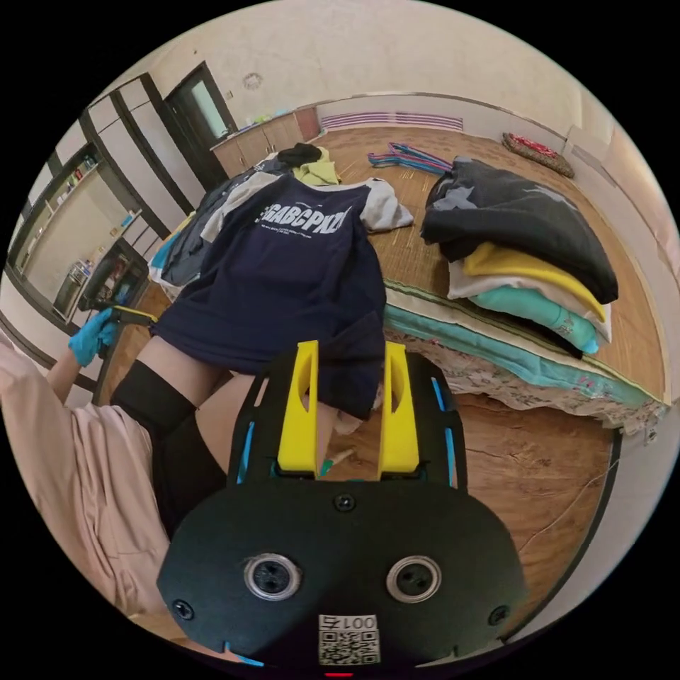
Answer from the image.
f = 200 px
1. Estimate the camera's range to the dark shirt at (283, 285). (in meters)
~0.31m
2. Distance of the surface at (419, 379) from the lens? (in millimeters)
~88mm
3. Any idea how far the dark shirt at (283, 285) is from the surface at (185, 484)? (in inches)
~12in
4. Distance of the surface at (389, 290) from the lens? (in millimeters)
~294mm
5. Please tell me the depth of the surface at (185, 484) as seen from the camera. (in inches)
~6in
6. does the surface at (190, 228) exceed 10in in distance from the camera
yep
